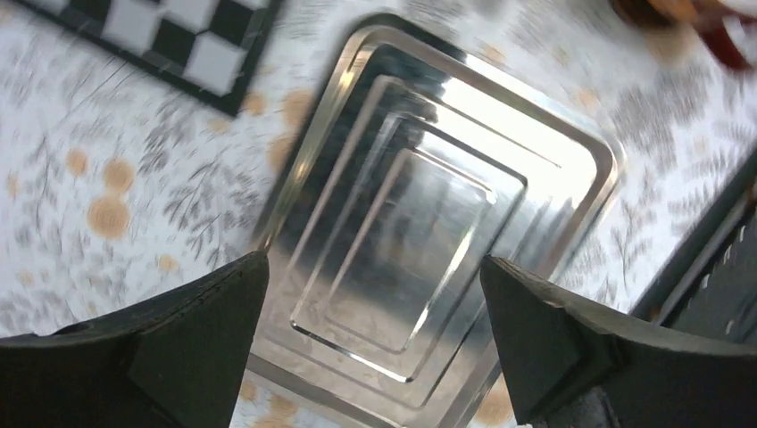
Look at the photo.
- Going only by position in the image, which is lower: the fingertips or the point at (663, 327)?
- The point at (663, 327)
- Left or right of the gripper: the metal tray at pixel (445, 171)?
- Right
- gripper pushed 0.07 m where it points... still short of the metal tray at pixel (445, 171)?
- Yep
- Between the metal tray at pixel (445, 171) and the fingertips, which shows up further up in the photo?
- The metal tray at pixel (445, 171)
